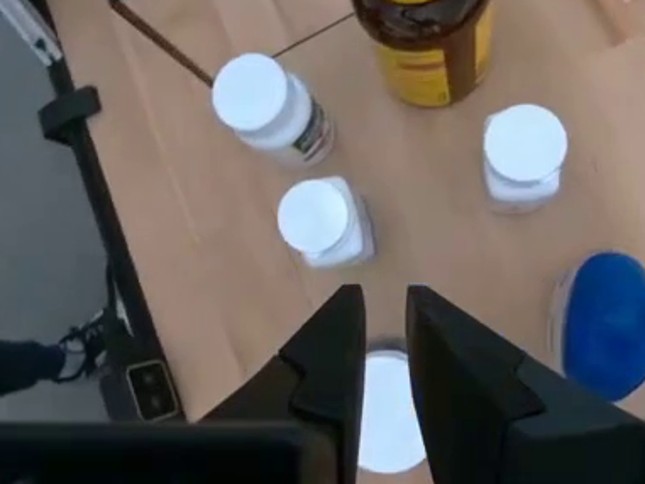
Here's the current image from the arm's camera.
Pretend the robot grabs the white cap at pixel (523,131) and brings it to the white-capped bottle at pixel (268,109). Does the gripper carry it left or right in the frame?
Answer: left
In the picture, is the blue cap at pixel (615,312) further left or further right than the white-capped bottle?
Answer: right
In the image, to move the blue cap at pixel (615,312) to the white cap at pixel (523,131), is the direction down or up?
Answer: up
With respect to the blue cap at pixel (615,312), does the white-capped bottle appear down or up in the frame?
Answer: up
